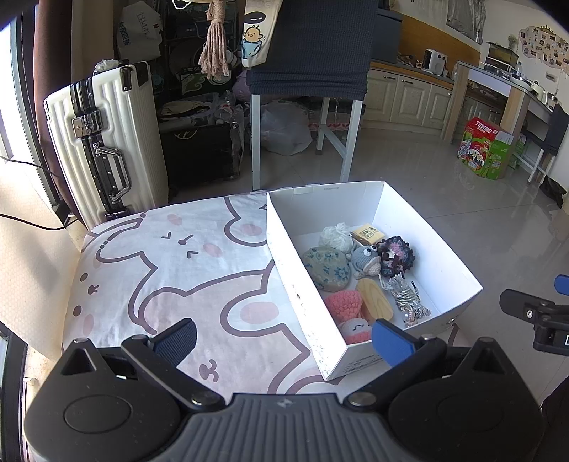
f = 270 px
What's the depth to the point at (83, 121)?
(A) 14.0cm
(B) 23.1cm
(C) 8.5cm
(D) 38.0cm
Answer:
(D)
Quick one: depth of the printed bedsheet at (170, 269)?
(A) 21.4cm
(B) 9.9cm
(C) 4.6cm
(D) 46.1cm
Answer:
(D)
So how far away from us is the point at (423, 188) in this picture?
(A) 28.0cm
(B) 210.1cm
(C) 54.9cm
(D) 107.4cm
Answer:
(D)
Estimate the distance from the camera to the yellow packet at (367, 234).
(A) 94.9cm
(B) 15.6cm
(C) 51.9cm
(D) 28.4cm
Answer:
(C)
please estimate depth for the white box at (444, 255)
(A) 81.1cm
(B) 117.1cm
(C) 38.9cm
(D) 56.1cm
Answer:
(C)
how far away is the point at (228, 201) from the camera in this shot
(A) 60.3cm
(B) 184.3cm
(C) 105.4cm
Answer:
(A)
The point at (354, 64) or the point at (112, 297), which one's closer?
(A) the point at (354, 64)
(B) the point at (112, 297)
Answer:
(B)
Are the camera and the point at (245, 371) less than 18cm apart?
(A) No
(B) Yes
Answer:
(A)
